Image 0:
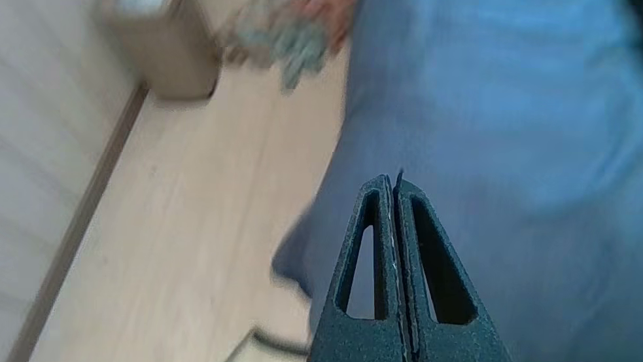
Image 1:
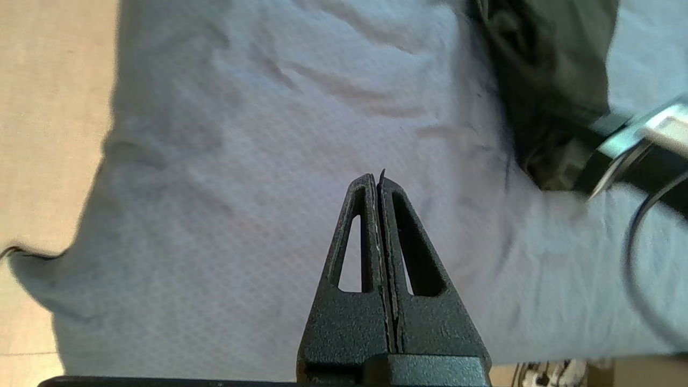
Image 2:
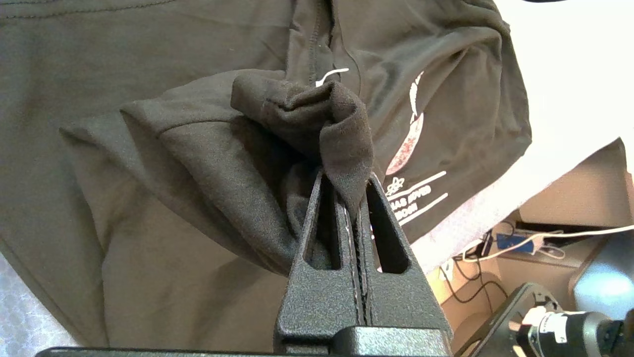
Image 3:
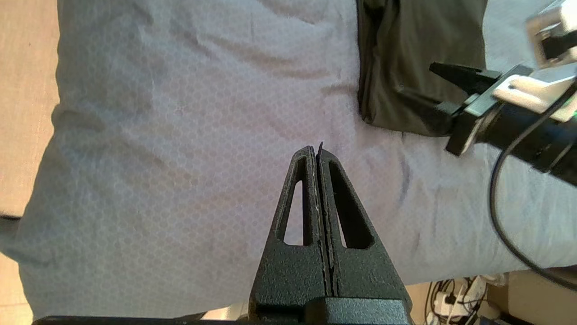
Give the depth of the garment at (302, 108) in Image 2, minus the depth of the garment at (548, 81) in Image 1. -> -9.9 in.
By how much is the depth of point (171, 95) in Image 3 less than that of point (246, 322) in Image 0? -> 29.5 in.
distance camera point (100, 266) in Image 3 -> 9.7 in.
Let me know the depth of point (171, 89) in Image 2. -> 7.5 in.
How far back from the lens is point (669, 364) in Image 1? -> 43.9 in.
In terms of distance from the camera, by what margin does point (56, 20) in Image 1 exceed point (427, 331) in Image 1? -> 25.7 in.
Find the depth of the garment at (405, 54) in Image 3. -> 14.6 in.
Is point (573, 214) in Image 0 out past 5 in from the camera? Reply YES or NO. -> YES.
